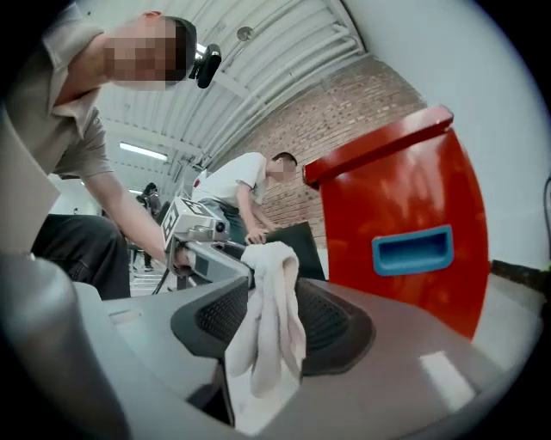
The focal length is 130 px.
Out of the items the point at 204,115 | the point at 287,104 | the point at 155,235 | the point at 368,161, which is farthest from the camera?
the point at 204,115

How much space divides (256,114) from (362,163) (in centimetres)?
240.4

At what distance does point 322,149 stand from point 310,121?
0.472 m

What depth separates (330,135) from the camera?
3.804 ft

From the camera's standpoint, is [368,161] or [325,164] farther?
[325,164]

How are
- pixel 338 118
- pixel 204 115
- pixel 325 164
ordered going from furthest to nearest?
pixel 204 115 > pixel 338 118 > pixel 325 164

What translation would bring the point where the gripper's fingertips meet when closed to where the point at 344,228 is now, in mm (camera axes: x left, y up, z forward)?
(-86, 39, 27)

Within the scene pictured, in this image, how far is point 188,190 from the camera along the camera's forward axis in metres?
2.564

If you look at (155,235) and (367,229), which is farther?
(155,235)

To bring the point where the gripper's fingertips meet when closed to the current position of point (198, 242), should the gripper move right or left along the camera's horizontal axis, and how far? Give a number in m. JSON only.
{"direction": "left", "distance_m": 0.092}

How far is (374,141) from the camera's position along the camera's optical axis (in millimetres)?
106

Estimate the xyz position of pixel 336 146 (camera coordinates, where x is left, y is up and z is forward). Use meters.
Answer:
(-0.615, 0.679, 1.115)

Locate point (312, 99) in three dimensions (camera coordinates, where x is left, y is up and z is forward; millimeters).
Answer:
(-510, 1538, 1335)

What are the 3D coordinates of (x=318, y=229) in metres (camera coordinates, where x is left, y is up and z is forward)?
(-0.414, -0.133, 1.164)

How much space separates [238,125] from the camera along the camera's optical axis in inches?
82.29

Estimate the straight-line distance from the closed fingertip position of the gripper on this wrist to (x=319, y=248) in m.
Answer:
1.111

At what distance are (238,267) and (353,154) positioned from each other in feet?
0.562

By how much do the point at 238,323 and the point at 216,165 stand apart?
3.492 meters

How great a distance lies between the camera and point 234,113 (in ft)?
5.789

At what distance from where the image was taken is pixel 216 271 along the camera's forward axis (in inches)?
4.99

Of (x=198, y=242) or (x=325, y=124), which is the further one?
(x=325, y=124)

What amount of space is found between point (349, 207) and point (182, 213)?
209 mm

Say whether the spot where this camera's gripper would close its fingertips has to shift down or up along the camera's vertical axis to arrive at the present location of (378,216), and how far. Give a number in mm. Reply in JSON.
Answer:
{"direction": "up", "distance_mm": 52}

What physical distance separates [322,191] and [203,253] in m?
0.161

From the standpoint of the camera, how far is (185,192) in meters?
2.525

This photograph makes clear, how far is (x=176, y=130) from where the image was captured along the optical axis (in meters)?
2.185

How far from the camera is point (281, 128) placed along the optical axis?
1634 millimetres
